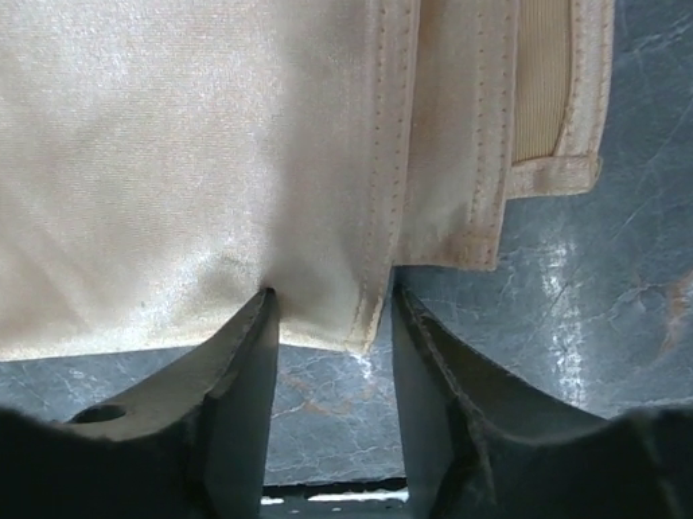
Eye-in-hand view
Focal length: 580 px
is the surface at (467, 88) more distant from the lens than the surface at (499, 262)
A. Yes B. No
B
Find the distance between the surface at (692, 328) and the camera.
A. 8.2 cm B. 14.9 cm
B
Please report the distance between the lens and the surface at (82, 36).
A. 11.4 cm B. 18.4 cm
A
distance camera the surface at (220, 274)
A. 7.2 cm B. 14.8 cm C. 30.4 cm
B
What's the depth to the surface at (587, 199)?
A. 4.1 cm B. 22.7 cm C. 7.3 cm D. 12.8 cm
D
